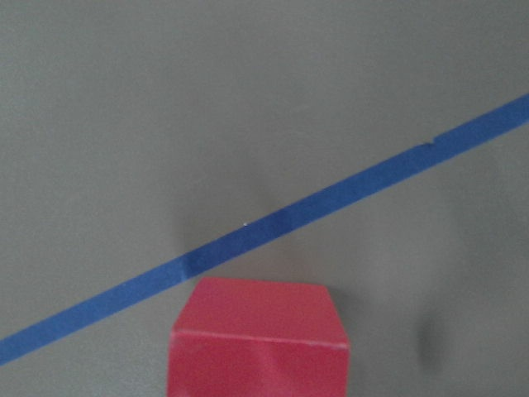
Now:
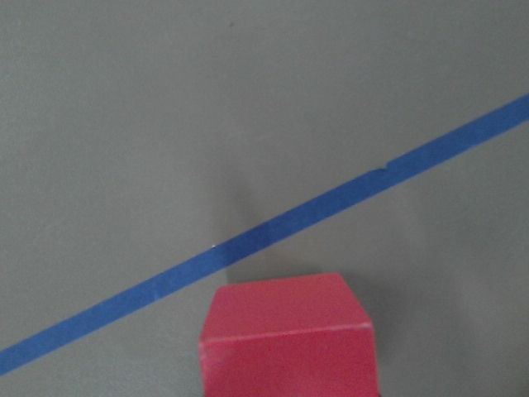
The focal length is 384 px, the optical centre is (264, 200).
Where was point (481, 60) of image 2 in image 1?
out of view
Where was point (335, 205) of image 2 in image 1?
[375, 183]
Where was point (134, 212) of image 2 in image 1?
[156, 187]
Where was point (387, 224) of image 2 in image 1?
[432, 205]
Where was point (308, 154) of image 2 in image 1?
[348, 126]
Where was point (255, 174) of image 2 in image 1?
[289, 148]
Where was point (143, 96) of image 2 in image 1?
[168, 59]
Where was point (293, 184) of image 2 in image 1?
[330, 159]
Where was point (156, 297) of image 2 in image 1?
[179, 280]
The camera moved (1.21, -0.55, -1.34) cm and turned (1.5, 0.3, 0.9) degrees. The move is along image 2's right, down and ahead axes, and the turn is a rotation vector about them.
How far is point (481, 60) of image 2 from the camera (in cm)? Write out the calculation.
Match in image 1: out of view, so can't triangulate
Depth by eye ≈ 15.5 cm
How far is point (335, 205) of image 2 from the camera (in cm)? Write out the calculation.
Match in image 1: (375, 183)
Lens distortion: small
Corrected for the turn = (375, 183) rotated by (-1.5, -0.3, -0.9) degrees = (373, 191)
Disparity in x = 373 - 335 = 38 px
Pixels from centre = 373 - 264 = 109 px
Depth = (focal length · move right - pixels from centre · move ahead) / disparity = (384 · 1.21 - 109 · (-1.34)) / 38 = (464.64 - (-146.06)) / 38 = 610.7 / 38 = 16.1 cm
